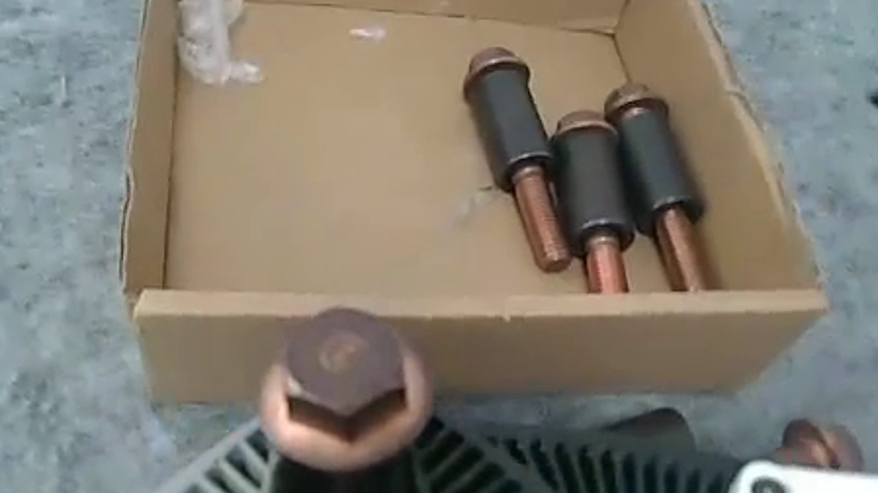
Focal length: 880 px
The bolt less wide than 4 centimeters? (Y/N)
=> Y
